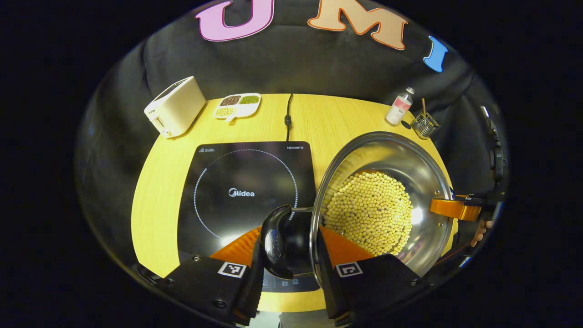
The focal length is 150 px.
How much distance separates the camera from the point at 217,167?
0.869ft

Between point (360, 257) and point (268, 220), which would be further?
point (268, 220)

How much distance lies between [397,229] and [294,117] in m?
0.416

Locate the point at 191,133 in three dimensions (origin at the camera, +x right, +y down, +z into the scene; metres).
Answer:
(-0.317, -0.117, 0.374)

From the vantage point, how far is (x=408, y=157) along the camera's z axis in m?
0.174

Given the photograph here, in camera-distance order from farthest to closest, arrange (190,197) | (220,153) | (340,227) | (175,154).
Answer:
1. (175,154)
2. (220,153)
3. (190,197)
4. (340,227)

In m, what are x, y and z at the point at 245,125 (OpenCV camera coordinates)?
(-0.136, -0.139, 0.402)

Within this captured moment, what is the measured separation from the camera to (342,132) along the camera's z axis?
0.401m

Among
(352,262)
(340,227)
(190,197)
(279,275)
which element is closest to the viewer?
(352,262)

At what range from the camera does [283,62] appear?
36.1 centimetres

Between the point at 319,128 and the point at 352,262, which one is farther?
the point at 319,128

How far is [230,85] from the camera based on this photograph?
431 mm

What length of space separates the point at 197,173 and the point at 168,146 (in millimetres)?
245

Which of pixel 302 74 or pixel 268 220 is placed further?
pixel 302 74

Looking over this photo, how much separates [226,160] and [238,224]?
14.6cm

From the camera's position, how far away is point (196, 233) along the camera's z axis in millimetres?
192

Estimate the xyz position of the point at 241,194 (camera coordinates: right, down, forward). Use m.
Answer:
(-0.088, 0.057, 0.241)

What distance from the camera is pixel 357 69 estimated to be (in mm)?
366

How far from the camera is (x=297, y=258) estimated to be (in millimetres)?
150

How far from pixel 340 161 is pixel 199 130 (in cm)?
43.1

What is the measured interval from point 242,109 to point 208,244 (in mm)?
431

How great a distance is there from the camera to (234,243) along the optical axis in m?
0.098

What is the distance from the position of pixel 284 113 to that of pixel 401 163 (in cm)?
36.9
